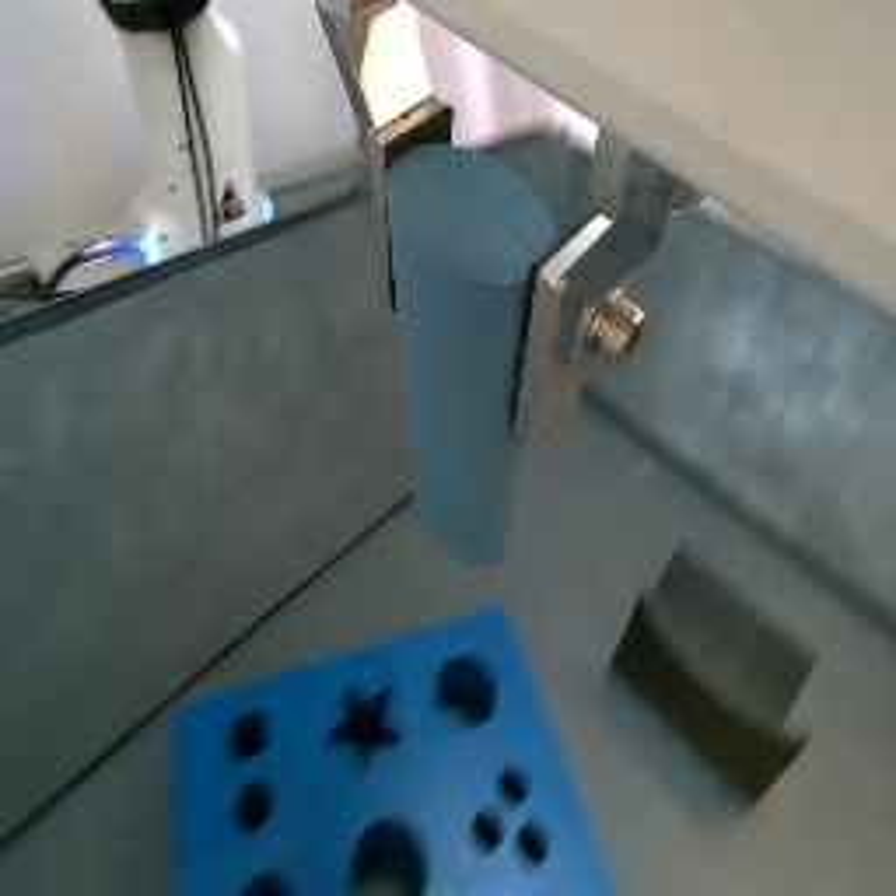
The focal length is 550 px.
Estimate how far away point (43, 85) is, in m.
0.69
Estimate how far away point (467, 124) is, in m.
0.93
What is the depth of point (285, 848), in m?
0.30
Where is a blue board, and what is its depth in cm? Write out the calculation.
Location: (435, 757)
Endpoints: (176, 754), (558, 754)
Size in the image = 558 − 176 = 382 px
Actual size ≈ 23.3 cm
Depth = focal length × actual size ÷ size in the image = 550 × 23.3 ÷ 382 = 33.5 cm
